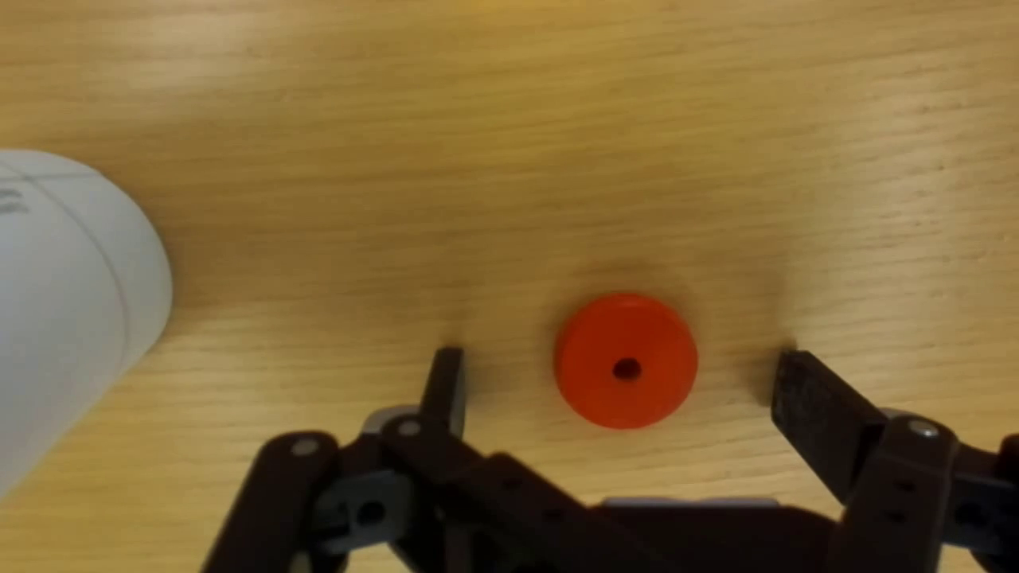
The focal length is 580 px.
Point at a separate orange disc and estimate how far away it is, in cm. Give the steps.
Location: (624, 348)
Endpoints: (556, 361), (697, 361)
Size in the image = 697 - 556 = 141 px
Actual size ≈ 3.6 cm
Depth = focal length * actual size / size in the image = 580 * 3.6 / 141 = 14.8 cm
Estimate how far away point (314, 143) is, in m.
0.139
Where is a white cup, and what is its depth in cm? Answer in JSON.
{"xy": [86, 287], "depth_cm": 12.0}
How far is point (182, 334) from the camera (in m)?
0.156
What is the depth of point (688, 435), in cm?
16.8
